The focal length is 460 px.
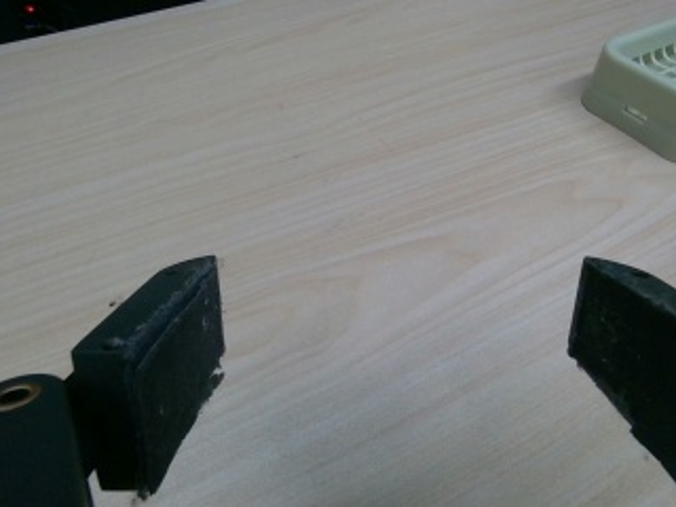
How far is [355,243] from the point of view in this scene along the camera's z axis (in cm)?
21.0

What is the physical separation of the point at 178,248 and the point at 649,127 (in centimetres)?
24.9

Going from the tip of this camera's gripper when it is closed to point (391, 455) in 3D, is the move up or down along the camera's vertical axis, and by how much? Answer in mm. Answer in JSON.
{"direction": "down", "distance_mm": 59}

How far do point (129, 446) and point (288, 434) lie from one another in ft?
0.311

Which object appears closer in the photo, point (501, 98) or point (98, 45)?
point (501, 98)

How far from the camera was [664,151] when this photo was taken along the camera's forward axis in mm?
234

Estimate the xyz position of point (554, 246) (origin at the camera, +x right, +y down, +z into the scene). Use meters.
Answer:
(0.098, -0.003, 0.201)

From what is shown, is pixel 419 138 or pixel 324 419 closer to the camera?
pixel 324 419

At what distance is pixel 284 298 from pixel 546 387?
0.106 meters

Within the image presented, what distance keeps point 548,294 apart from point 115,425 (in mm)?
167

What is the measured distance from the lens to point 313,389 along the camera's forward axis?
6.49 inches

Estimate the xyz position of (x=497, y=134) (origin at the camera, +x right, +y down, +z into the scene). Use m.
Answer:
(0.092, -0.068, 0.258)

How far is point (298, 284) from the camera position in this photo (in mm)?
197

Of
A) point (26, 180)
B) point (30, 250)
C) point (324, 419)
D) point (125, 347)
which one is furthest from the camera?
point (26, 180)

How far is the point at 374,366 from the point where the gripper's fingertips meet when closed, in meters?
0.067

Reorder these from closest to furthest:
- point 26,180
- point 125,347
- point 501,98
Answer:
point 125,347 < point 26,180 < point 501,98

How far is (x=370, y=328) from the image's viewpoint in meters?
0.180

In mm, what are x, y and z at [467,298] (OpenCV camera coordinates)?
(54, 19, 186)

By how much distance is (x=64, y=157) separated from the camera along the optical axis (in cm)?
26.8

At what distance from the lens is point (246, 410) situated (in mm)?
161

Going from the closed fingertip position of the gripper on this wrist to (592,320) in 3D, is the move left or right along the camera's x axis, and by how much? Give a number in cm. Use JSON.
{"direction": "right", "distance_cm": 3.6}

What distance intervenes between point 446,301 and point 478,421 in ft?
0.165

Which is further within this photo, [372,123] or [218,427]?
[372,123]

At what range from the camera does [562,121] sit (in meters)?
0.262

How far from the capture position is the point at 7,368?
179mm

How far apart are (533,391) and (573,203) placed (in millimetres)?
105

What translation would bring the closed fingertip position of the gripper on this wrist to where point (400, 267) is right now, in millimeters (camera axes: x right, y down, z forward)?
(12, 0, 87)
